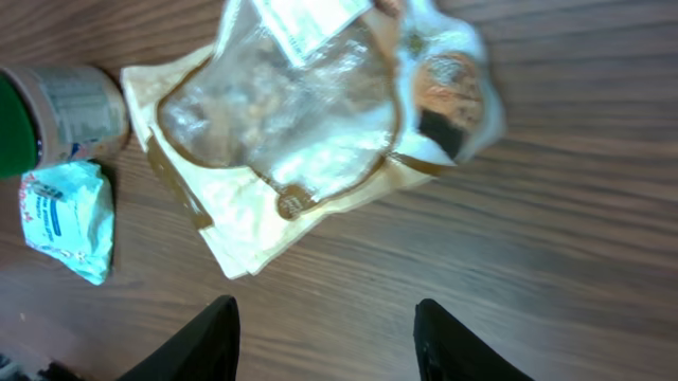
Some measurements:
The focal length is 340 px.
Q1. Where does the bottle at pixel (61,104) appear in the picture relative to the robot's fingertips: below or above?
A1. above

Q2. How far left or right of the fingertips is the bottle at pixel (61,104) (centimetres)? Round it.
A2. left: 17

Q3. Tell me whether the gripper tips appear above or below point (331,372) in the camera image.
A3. above

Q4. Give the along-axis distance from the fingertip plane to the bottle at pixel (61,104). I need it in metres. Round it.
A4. 0.14

